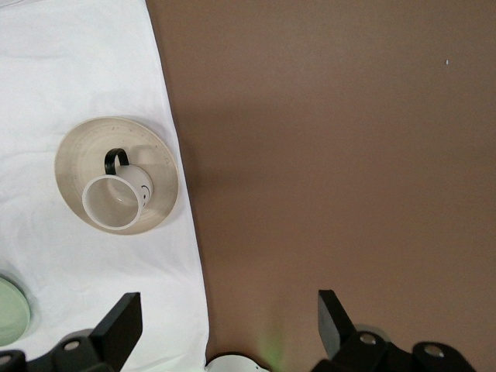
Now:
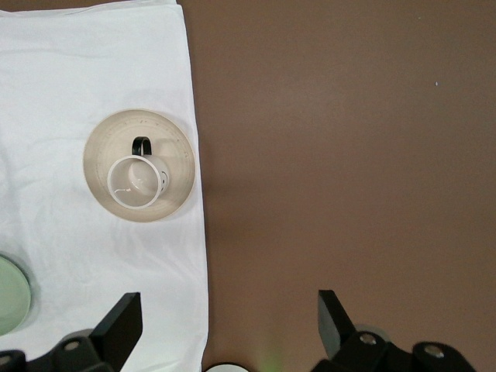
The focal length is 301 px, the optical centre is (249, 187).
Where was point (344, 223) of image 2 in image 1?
[341, 220]
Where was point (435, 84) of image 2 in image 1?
[445, 63]
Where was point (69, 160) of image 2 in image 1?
[41, 174]
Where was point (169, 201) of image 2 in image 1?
[155, 210]
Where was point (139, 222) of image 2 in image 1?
[126, 232]
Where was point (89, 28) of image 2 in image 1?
[34, 21]
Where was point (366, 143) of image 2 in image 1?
[364, 136]
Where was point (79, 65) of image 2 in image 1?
[32, 68]
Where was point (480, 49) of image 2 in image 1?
out of view
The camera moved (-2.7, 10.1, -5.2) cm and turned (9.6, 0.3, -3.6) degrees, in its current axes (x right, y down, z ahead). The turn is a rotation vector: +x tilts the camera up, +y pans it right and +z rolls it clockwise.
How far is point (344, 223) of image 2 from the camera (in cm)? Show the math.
Same point in image 1: (341, 220)
Lens distortion: small
Without the rotation = (341, 220) rotated by (-9.6, -0.3, 3.6) degrees = (339, 278)
Shift in y = 278 - 223 = 55 px
Pixels from centre = 278 - 187 = 91 px
Depth = (focal length * move down - pixels from centre * move ahead) / shift = (301 * 10.1 - 91 * (-5.2)) / 55 = (3040.1 - (-473.2)) / 55 = 3513.3 / 55 = 63.9 cm
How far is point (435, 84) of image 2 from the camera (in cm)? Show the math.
Same point in image 1: (445, 63)
Lens distortion: small
Without the rotation = (445, 63) rotated by (-9.6, -0.3, 3.6) degrees = (439, 131)
Shift in y = 131 - 84 = 47 px
Pixels from centre = 131 - 187 = -56 px
Depth = (focal length * move down - pixels from centre * move ahead) / shift = (301 * 10.1 - (-56) * (-5.2)) / 47 = (3040.1 - 291.2) / 47 = 2748.9 / 47 = 58.5 cm
